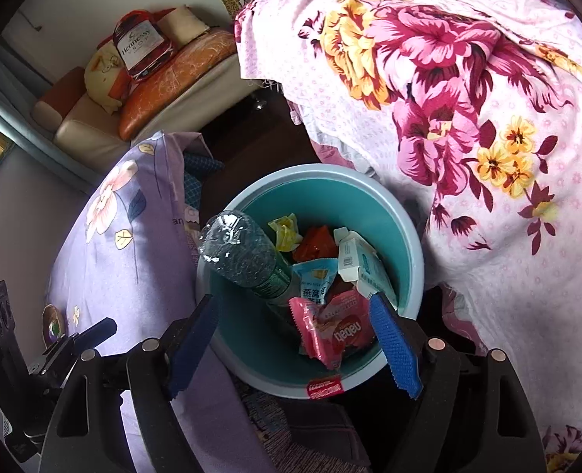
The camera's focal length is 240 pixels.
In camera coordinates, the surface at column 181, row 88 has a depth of 72.2 cm.
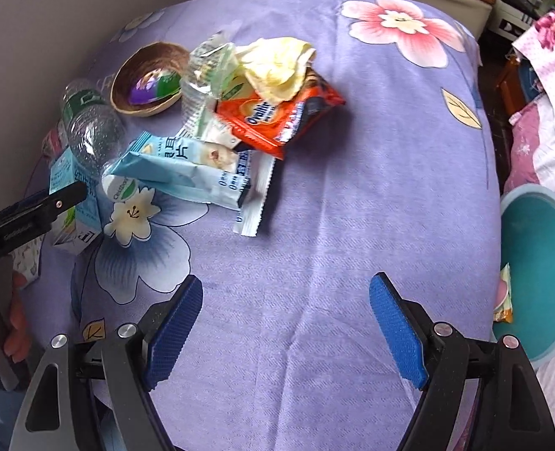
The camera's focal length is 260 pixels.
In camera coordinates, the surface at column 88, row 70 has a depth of 31.2 cm.
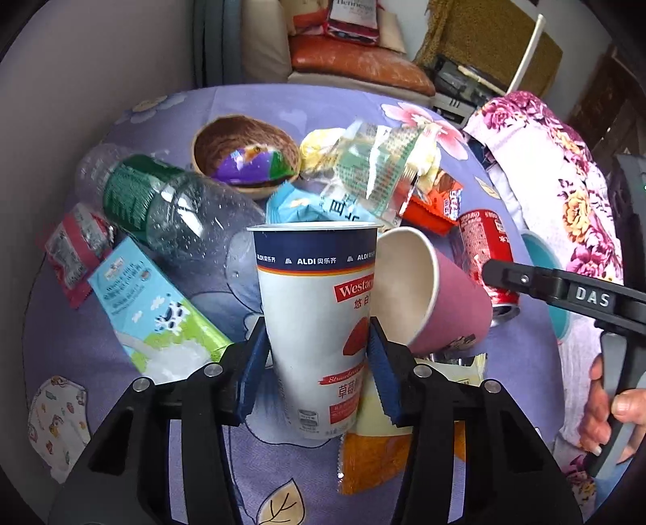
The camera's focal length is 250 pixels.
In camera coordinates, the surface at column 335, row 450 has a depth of 12.7 cm.
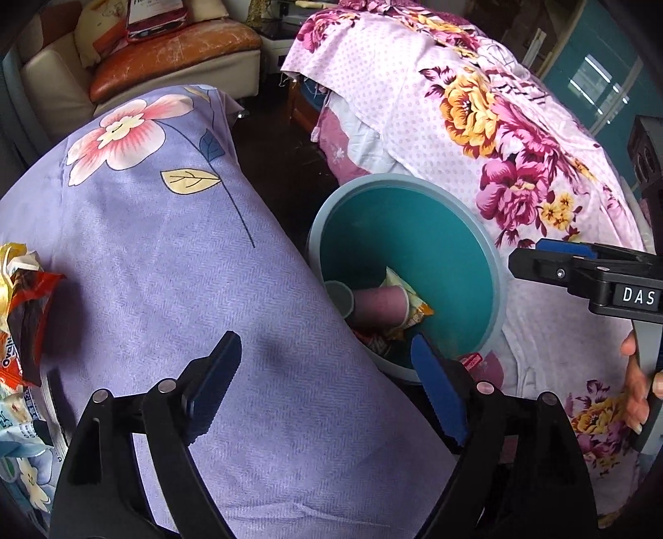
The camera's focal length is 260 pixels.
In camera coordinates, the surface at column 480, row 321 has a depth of 25.4 cm.
